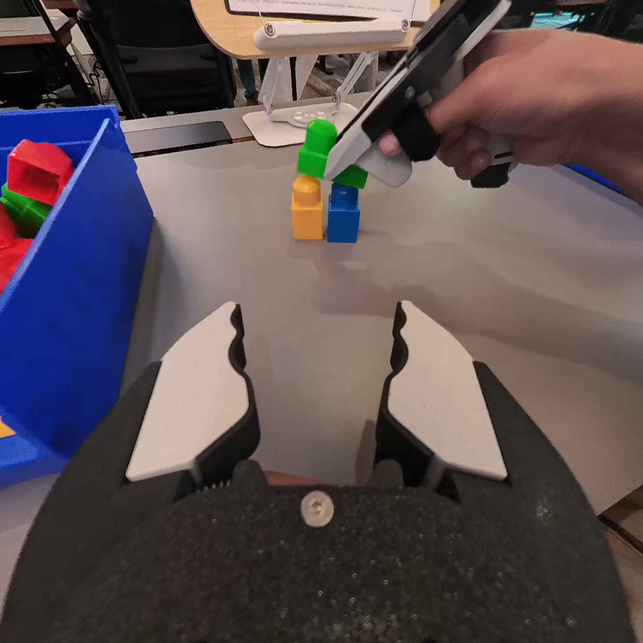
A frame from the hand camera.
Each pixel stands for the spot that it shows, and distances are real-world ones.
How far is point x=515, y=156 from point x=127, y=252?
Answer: about 32.4cm
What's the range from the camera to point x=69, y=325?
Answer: about 14.4cm
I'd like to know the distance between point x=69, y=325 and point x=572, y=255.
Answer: about 42.7cm
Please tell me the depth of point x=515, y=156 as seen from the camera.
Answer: about 20.9cm
